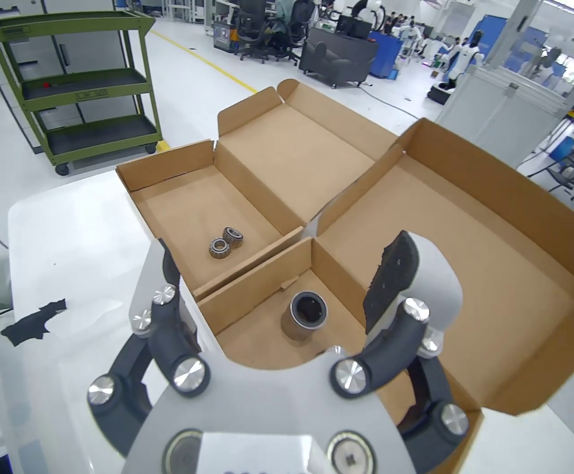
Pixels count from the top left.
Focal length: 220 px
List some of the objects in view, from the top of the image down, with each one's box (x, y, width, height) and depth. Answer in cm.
black office chair: [234, 0, 34, 63]; 295.1 cm
black office chair: [272, 0, 43, 66]; 325.7 cm
green tool cart: [0, 11, 162, 165]; 119.1 cm
humanoid robot: [398, 20, 24, 33]; 379.4 cm
humanoid robot: [438, 30, 46, 60]; 301.6 cm
open cardboard box: [217, 79, 180, 154]; 46.6 cm
open cardboard box: [200, 119, 374, 354]; 25.8 cm
open cardboard box: [117, 140, 186, 161]; 45.8 cm
metal roller bearing: [222, 227, 22, 22]; 38.1 cm
black tape piece: [363, 230, 56, 104]; 9.1 cm
metal roller bearing: [209, 238, 22, 21]; 39.1 cm
metal cylinder: [281, 291, 47, 50]; 29.4 cm

